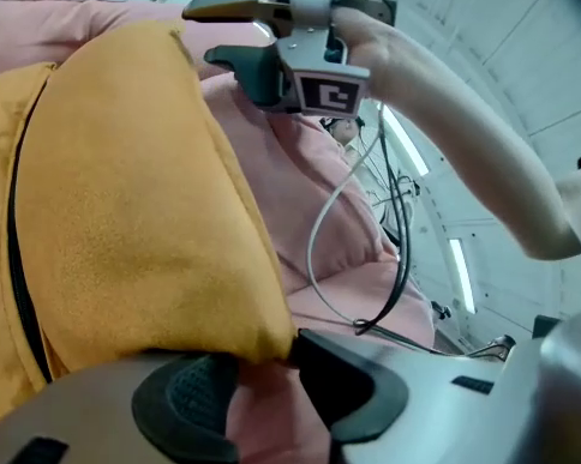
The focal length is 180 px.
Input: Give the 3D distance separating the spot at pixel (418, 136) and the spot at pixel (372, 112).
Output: Approximately 96.9 centimeters.
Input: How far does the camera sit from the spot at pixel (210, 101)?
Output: Approximately 20.1 centimeters.
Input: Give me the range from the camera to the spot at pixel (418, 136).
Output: Approximately 228.1 centimeters.
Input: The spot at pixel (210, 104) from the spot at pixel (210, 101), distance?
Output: Approximately 0.7 centimeters.
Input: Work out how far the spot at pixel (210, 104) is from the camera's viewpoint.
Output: Approximately 20.0 centimeters.
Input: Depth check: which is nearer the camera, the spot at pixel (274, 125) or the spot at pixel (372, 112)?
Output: The spot at pixel (274, 125).
